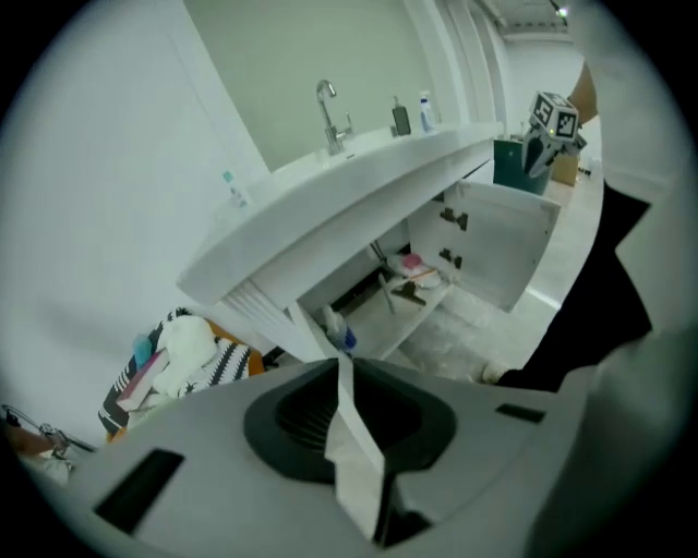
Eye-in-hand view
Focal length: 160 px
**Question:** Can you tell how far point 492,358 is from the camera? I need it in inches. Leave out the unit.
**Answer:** 22.0

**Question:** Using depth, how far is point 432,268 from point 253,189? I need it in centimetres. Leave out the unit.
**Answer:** 81.4

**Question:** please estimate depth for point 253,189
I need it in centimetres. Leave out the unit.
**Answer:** 48.9

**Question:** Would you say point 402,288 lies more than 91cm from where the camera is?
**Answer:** no

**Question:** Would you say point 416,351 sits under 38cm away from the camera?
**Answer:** no

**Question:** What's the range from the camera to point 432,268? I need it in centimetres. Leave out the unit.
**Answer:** 72.8

